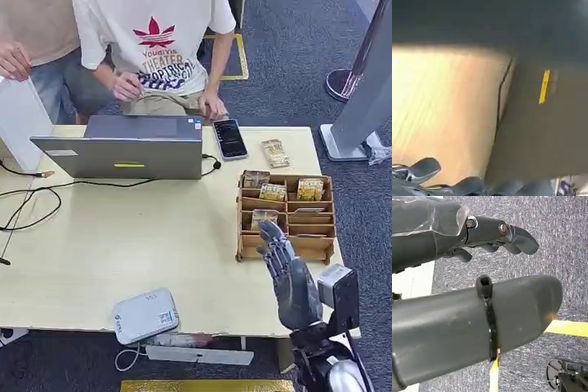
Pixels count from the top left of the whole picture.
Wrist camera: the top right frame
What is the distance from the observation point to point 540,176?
435 millimetres

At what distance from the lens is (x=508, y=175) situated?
1.611ft

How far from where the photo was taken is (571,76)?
1.648 feet

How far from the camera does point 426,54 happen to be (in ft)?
1.47

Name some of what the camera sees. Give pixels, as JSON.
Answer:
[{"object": "laptop", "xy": [558, 121]}]
